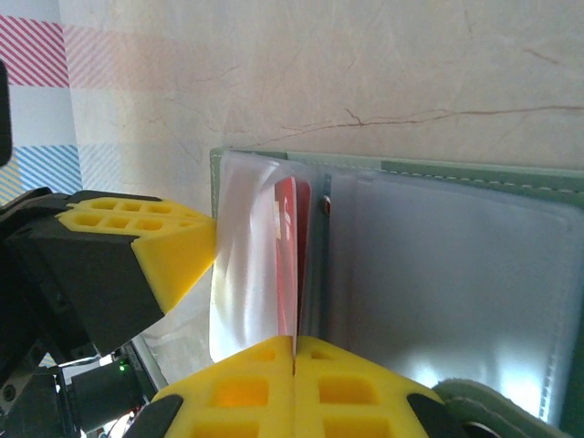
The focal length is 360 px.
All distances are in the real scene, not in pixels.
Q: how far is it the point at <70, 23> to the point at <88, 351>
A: about 41.9cm
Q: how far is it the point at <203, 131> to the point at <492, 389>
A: about 16.1cm
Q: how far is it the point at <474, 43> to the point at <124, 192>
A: about 32.9cm
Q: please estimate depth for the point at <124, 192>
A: about 34.0cm
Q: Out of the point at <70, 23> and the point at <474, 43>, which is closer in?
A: the point at <474, 43>
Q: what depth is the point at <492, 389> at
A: about 6.8cm
